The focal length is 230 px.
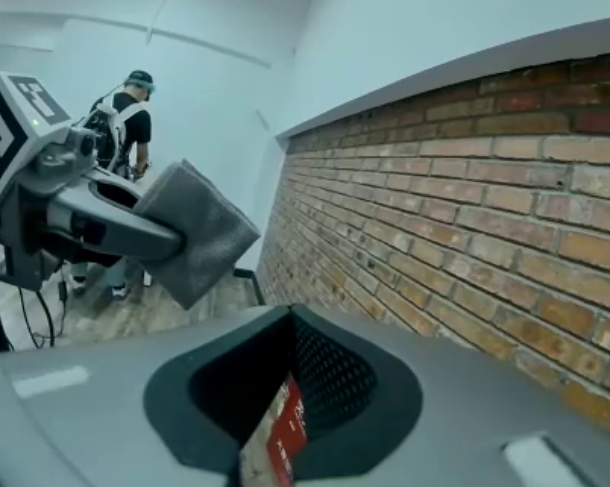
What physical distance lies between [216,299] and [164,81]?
199.6 centimetres

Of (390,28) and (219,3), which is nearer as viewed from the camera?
(390,28)

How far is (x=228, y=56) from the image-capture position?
163.7cm

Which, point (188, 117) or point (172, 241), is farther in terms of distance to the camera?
point (188, 117)

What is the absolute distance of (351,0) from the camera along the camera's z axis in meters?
0.844

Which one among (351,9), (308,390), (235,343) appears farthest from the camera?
(351,9)

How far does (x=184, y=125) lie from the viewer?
5.613 feet

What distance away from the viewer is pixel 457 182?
52.5 cm

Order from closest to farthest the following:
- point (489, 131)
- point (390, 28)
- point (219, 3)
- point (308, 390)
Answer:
point (308, 390) < point (489, 131) < point (390, 28) < point (219, 3)

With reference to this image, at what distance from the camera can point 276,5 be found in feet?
5.181

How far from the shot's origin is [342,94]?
85.1 cm

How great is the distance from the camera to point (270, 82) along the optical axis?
72.78 inches

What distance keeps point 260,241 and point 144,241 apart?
6.774 feet

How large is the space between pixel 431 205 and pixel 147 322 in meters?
1.615

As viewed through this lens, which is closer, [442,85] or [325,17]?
[442,85]

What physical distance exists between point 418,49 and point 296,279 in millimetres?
1223

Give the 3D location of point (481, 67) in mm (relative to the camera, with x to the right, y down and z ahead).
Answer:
(425, -384, 359)

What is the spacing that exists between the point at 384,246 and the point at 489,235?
0.344 m

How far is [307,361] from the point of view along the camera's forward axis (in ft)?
0.337

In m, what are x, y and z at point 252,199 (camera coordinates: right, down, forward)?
(-0.492, -0.405, 2.075)

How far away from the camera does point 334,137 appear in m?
1.184

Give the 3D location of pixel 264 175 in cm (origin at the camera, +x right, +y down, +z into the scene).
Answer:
(-37.5, -63.0, 203.4)

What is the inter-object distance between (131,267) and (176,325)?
2.679 ft
